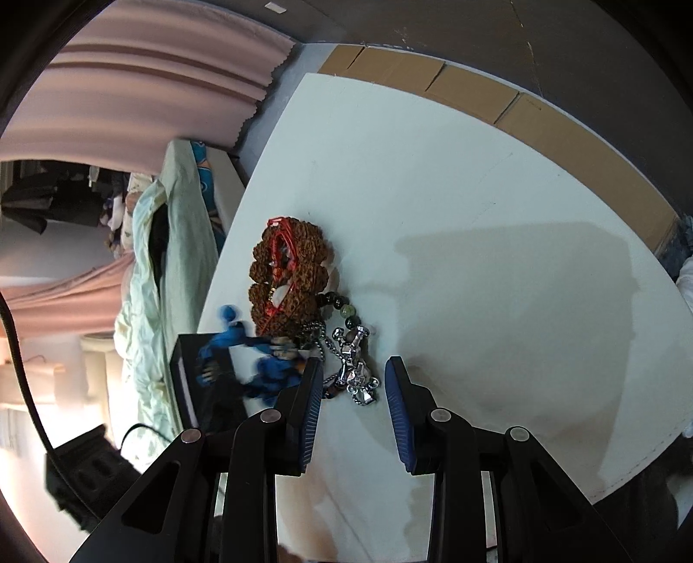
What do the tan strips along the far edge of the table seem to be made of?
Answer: They seem to be made of cardboard.
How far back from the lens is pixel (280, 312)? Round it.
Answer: 15cm
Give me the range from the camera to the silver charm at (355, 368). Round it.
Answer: 14cm
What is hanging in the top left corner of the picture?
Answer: A pink curtain
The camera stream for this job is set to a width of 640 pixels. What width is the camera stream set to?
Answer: 640 pixels
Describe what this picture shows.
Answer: A black two-fingered gripper reaches over a white table holding a brown beaded bracelet, silver charms, dark beads and a blurry blue object, with a bed and pink curtains in the background.
